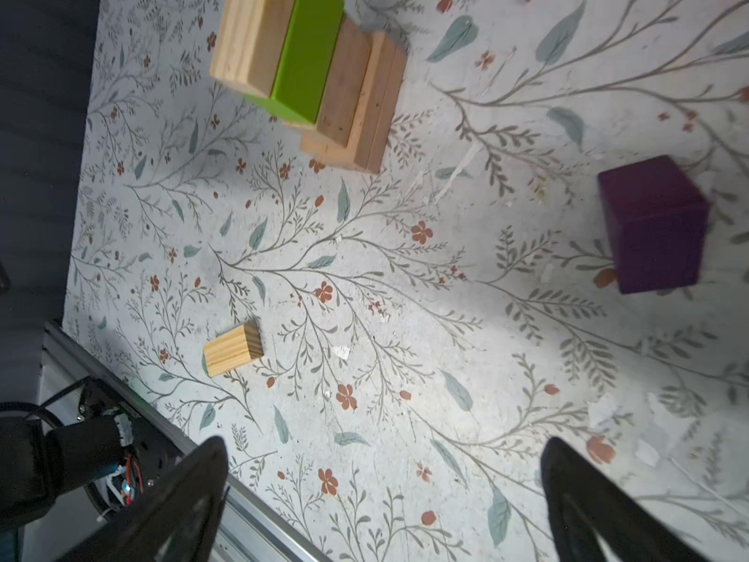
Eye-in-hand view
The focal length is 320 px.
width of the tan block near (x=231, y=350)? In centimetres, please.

2.9

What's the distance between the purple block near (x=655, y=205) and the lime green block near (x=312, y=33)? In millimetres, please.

170

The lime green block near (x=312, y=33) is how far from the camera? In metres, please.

0.154

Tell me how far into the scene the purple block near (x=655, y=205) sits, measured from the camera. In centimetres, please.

12.7

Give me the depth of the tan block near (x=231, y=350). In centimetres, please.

27.2

